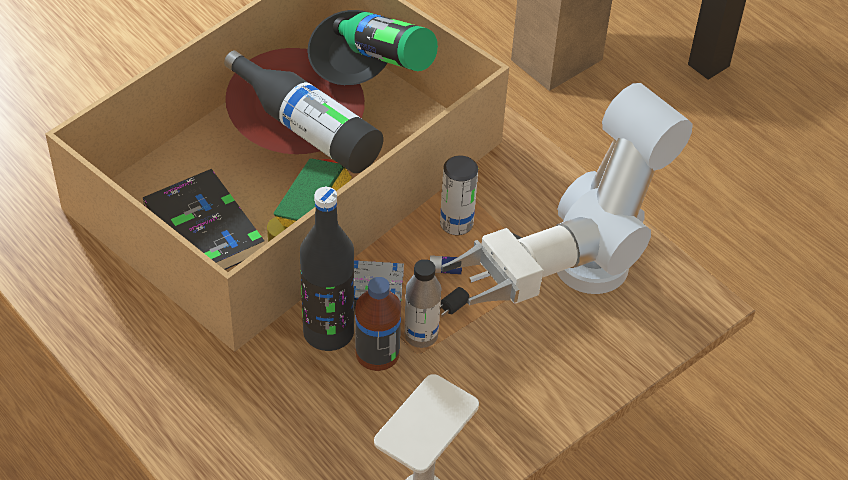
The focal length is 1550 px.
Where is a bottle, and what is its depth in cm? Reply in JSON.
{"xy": [378, 326], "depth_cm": 217.7}
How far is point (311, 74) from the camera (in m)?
2.537
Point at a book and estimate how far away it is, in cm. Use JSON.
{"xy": [207, 218], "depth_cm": 239.8}
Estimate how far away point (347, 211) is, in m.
2.297
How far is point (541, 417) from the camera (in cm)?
221.5
